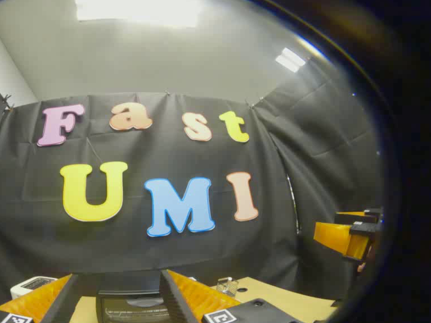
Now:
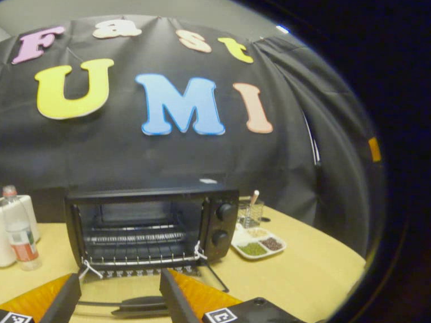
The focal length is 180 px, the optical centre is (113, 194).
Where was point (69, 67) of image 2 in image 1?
[90, 167]
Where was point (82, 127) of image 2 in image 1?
[100, 227]
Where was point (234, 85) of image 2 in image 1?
[228, 177]
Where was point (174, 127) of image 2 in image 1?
[172, 229]
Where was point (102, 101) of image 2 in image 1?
[117, 210]
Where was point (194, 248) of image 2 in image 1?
hidden
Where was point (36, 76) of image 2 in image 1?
[61, 171]
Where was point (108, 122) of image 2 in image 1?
[120, 224]
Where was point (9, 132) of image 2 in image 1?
[38, 222]
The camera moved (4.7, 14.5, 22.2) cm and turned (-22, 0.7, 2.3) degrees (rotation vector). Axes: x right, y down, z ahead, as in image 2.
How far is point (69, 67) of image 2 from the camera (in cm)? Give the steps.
Same point in image 1: (90, 167)
Lens distortion: too large to triangulate
Depth by eye ≈ 58.9 cm
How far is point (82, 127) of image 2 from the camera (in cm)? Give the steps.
Same point in image 1: (100, 227)
Lens distortion: too large to triangulate
Depth by eye ≈ 62.3 cm
